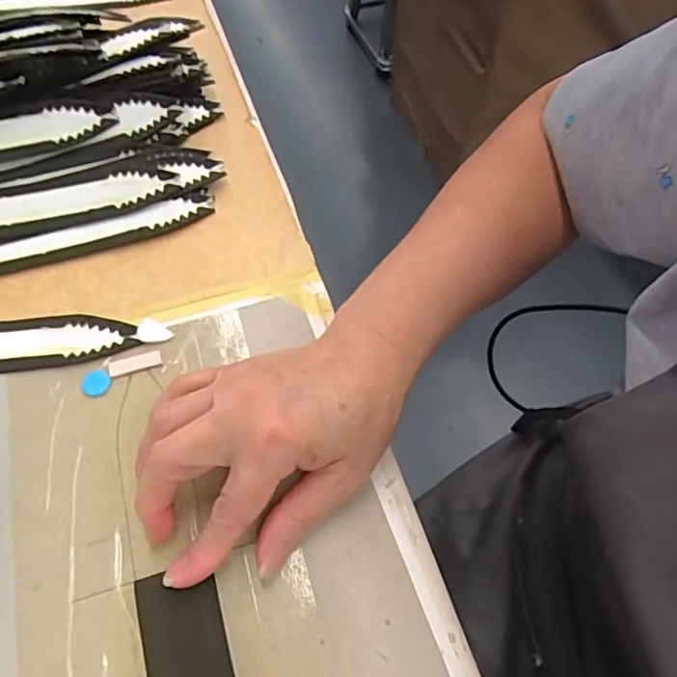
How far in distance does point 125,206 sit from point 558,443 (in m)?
0.372

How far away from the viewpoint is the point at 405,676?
0.251m

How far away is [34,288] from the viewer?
35.5cm

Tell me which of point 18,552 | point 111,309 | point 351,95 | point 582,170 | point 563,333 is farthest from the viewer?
point 351,95

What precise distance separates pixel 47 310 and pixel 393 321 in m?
0.214

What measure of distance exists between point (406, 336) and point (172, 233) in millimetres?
185

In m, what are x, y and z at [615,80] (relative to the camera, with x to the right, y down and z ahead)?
(0.146, -0.136, 0.295)

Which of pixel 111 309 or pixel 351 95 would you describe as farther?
pixel 351 95

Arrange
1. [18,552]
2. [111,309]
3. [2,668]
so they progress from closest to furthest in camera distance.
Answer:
[2,668]
[18,552]
[111,309]

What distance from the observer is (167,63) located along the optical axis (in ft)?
1.353

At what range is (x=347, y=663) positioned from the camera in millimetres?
254

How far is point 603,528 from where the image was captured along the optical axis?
26.8 cm

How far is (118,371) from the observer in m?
0.327

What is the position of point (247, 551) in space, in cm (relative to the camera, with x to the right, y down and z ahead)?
(-4.5, 10.5, 27.7)

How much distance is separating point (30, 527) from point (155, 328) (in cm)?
12.5

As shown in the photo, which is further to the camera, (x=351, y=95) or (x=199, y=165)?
(x=351, y=95)

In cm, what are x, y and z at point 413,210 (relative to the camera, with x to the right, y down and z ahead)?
(28.2, -48.2, 211.8)

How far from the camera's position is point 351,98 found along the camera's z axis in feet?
6.355

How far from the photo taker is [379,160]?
2.052m

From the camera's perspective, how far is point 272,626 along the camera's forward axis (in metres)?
0.262

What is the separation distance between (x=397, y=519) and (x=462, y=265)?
142 mm

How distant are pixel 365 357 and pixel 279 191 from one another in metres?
0.179

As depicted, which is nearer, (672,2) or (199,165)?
(199,165)
